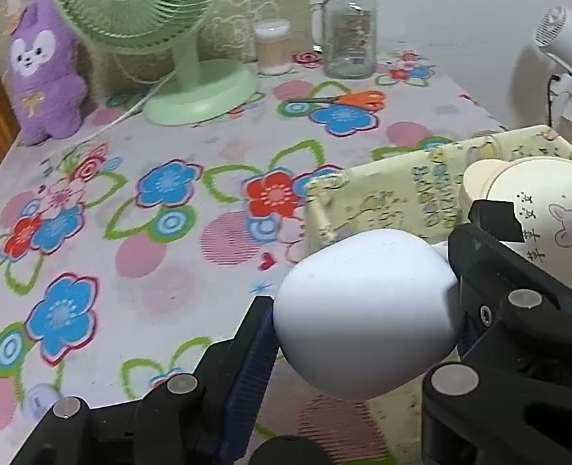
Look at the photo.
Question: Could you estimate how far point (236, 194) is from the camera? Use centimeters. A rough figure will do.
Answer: 40

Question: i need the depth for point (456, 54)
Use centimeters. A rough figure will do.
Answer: 69

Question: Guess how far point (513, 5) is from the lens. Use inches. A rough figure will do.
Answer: 24

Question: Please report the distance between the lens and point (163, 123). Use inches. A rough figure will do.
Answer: 20

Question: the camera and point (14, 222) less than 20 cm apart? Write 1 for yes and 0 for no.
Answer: 0

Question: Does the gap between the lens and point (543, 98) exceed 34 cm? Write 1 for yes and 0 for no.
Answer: 1

